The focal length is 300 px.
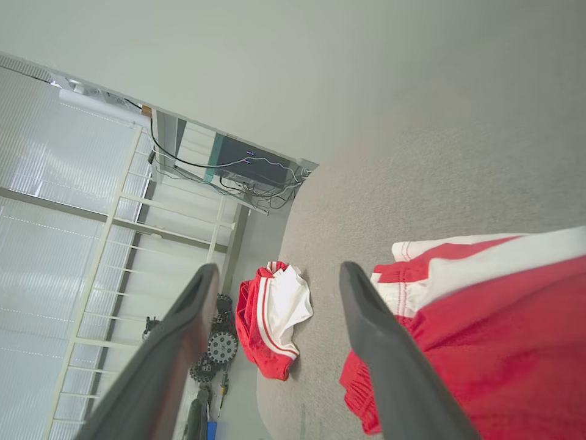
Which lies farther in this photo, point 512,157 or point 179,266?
point 179,266

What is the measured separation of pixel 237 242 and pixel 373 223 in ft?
7.257

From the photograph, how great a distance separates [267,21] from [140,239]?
81.06 inches

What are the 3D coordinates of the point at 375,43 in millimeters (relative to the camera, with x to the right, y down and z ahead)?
(156, -334, 575)

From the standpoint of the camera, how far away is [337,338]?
1.028ft

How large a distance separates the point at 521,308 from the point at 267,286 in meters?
0.346

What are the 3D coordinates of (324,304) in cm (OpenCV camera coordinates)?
(3.7, 9.9, 35.7)

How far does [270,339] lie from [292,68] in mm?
574

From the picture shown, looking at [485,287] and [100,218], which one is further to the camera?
[100,218]

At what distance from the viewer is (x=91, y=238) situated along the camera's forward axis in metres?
2.077

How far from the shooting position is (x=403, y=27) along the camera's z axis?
20.96 inches

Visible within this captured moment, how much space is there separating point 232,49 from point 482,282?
27.15 inches

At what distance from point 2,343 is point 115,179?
1.310 m

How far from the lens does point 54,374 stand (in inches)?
76.66

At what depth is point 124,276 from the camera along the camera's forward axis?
7.144ft

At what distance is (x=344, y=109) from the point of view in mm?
784

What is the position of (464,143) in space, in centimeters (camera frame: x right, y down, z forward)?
(14.6, -6.5, 26.3)

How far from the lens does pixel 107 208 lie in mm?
2110

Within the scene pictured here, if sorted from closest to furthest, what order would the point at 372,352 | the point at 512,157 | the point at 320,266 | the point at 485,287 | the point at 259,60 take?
the point at 372,352 → the point at 485,287 → the point at 512,157 → the point at 320,266 → the point at 259,60

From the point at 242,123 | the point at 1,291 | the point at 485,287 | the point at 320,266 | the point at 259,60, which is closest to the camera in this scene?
the point at 485,287

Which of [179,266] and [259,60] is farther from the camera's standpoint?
[179,266]

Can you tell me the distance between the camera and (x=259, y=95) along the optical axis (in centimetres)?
80.3

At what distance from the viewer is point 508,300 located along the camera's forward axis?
0.498ft
